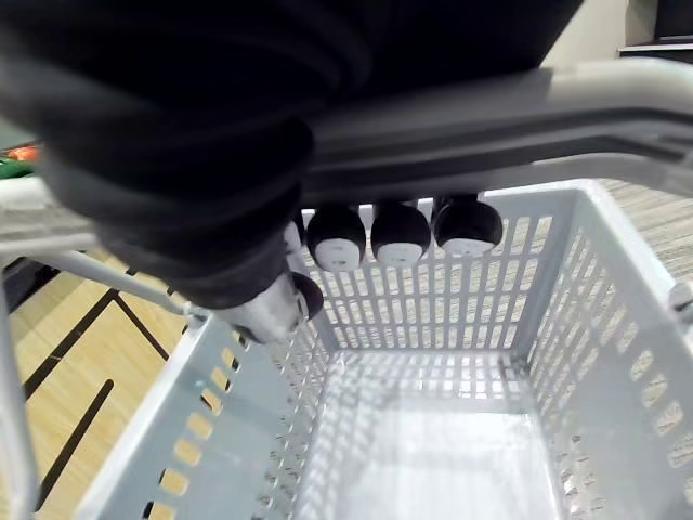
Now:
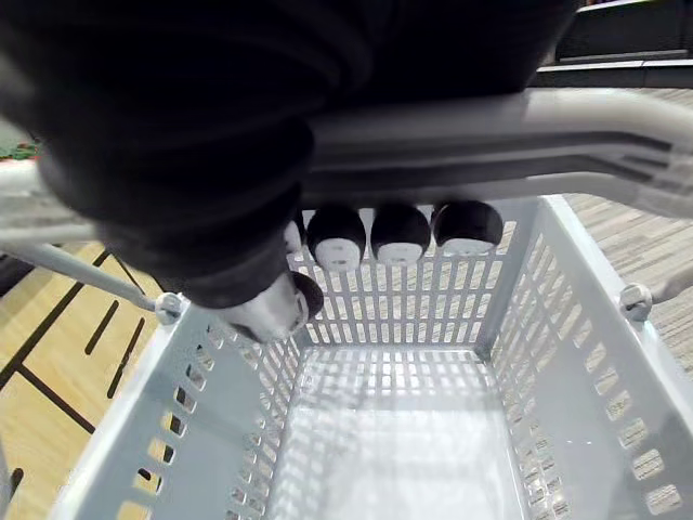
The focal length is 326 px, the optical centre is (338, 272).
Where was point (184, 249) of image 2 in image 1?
on the gripper
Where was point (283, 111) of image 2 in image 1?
on the gripper
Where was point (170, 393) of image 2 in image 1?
hidden
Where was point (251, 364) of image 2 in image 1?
hidden
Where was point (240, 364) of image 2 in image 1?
hidden
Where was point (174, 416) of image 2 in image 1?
hidden
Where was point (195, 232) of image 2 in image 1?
on the gripper
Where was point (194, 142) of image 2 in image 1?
on the gripper
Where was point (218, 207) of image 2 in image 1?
on the gripper
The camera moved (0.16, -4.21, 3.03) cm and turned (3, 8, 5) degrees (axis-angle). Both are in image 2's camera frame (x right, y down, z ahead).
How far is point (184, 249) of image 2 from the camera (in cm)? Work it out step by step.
Match in image 1: it moves with the camera, so can't triangulate
Depth by eye ≈ 5.7 cm
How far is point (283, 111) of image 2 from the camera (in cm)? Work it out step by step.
Match in image 1: it moves with the camera, so can't triangulate
Depth by eye ≈ 5.0 cm
